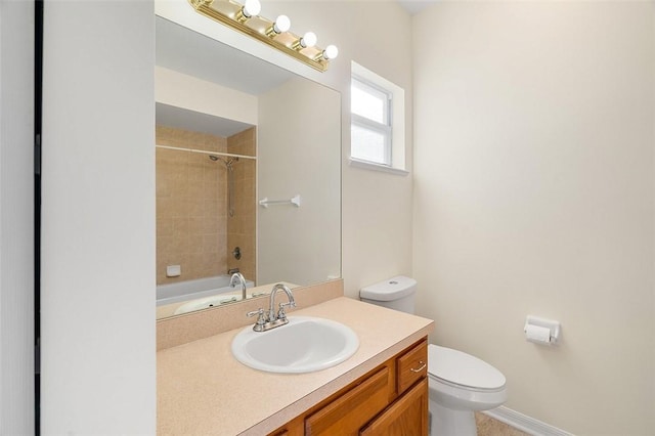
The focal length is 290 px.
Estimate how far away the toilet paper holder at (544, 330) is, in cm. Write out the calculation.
Opposite edges: (523, 327), (559, 334)
Real size ≈ 20.4 cm
Size in pixels = sqrt((559 - 523)^2 + (334 - 327)^2) = 37 px
Depth = focal length * real size / size in pixels = 290 * 20.4 / 37 = 159.9 cm
